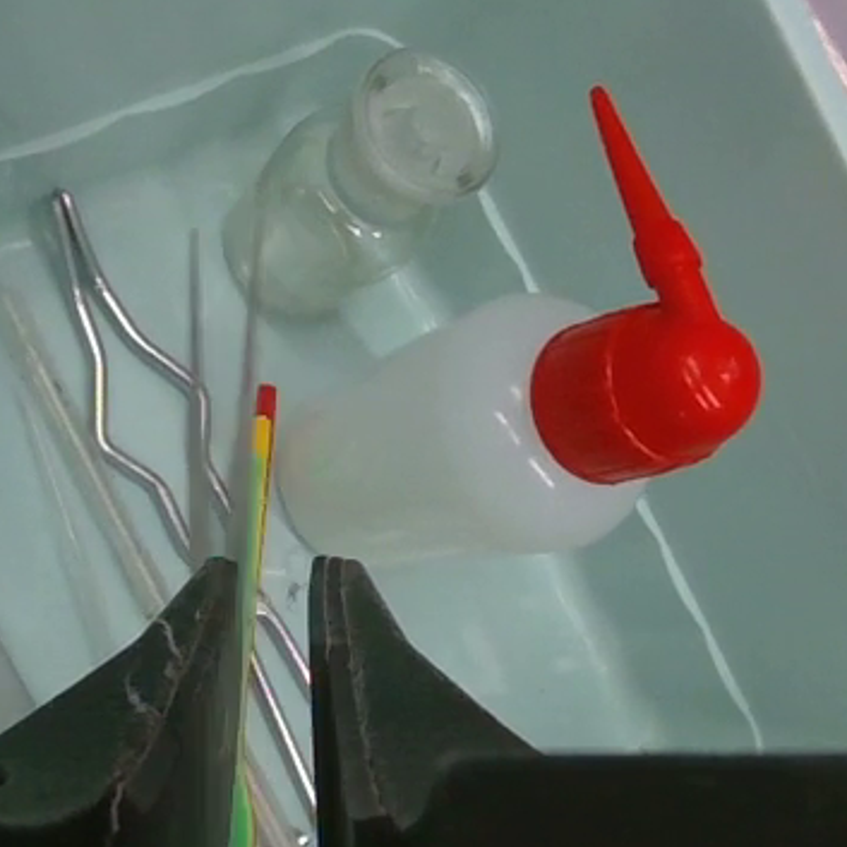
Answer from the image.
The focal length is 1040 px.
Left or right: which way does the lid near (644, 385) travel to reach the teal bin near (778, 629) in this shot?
right
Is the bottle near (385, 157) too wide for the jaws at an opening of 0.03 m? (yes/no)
yes
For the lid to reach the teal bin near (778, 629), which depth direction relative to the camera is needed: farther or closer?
farther
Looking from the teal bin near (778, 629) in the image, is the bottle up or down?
up
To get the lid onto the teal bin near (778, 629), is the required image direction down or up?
down
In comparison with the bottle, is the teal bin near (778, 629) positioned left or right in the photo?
right
